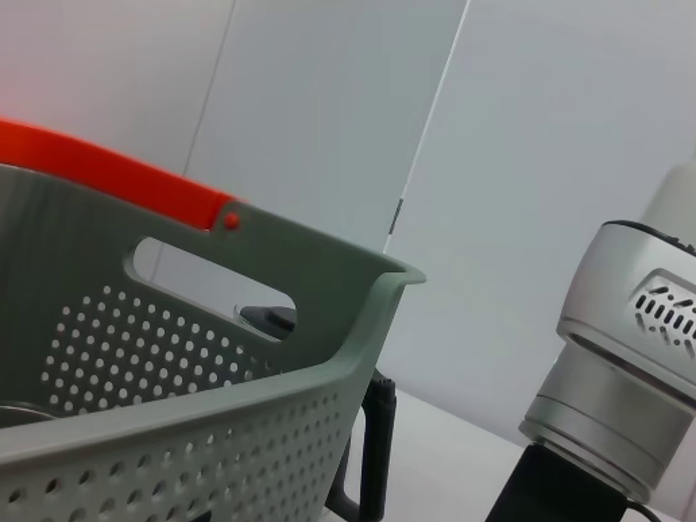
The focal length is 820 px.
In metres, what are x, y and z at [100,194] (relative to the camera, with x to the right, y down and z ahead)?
(-0.141, -0.038, 0.470)

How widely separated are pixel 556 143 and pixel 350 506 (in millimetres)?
518

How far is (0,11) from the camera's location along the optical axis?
434 millimetres

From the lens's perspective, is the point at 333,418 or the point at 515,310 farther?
the point at 515,310

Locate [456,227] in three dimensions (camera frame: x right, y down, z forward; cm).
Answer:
(12.5, -3.9, 94.3)

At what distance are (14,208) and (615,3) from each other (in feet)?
2.171

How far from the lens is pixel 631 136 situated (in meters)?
0.861

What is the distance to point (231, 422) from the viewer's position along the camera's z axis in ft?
0.813

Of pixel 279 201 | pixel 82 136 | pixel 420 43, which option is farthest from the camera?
pixel 420 43

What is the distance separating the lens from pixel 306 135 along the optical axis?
73.8 cm

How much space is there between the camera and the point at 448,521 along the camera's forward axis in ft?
2.064

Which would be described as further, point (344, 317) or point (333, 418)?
point (344, 317)

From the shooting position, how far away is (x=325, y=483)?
1.209 ft

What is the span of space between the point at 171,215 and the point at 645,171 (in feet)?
1.880

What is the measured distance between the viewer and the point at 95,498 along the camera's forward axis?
0.203 metres

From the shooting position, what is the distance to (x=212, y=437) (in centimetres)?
24.4

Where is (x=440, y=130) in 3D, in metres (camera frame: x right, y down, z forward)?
(0.107, -0.152, 0.948)

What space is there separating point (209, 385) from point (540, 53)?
61.0cm

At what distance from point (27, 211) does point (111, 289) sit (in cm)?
6.3

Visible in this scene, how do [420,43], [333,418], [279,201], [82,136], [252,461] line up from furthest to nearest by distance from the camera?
[420,43], [279,201], [82,136], [333,418], [252,461]

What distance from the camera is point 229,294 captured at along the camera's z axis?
714mm

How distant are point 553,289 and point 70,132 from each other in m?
0.571

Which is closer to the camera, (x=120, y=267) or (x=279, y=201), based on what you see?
(x=120, y=267)
